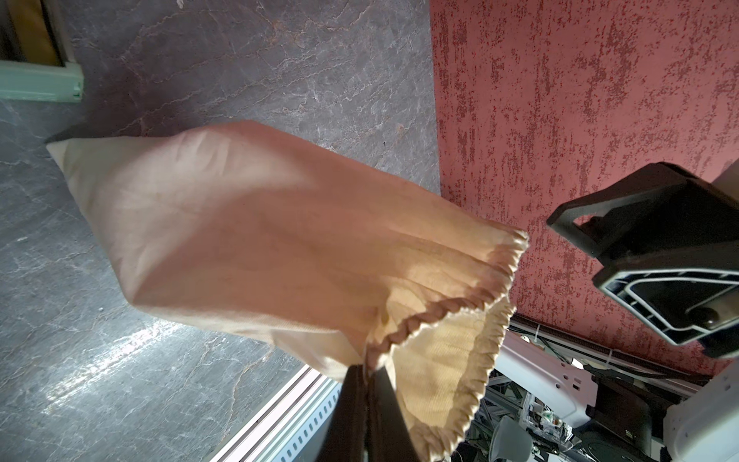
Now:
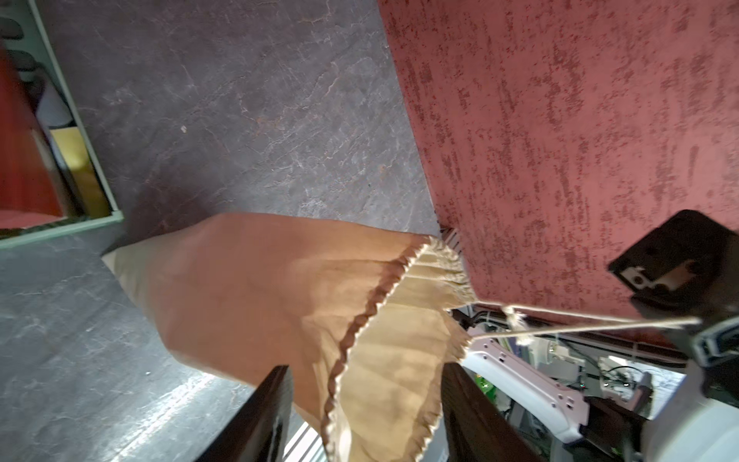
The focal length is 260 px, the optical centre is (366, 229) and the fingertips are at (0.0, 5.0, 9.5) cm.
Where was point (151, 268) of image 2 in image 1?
[115, 177]
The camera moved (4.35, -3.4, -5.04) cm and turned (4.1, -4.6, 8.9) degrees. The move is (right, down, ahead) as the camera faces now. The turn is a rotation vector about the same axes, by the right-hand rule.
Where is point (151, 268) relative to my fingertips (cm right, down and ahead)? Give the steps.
Same point in image 1: (115, 177)
Lens distortion: small, but non-square pixels can throw off triangulation
Estimated depth ~ 23.3 cm
Right of the camera ~ -19.4 cm
Down from the camera ~ 3.2 cm
From the fingertips = (right, down, depth) - fingertips = (-19.4, 3.2, 23.3) - (0.0, 5.0, 9.5) = (-19.4, -1.8, 13.8) cm
Is that point where the fingertips would close? no
